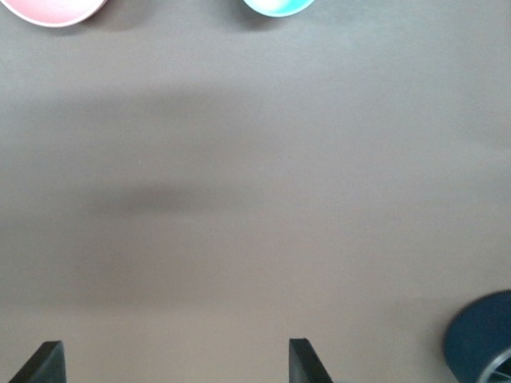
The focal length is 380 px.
[request] Which way should the end effector shift to line up with the pot @ (486, 360), left or right? Use a full sentence.
[reply] In this image, the pot @ (486, 360) sits on the gripper's right.
[request] how much further forward from fingertips to the pot @ (486, 360)
(in centimetres) Use a full sentence.
[reply] Along the tool axis, the pot @ (486, 360) sits beyond the tool tip by 24.9 cm.
[request] Which way, up or down in its own camera frame, should the end effector shift to point directly at the pot @ (486, 360)? Use a full sentence.
[reply] As shown by the wrist cam, the gripper reaches the pot @ (486, 360) in aim by moving down.
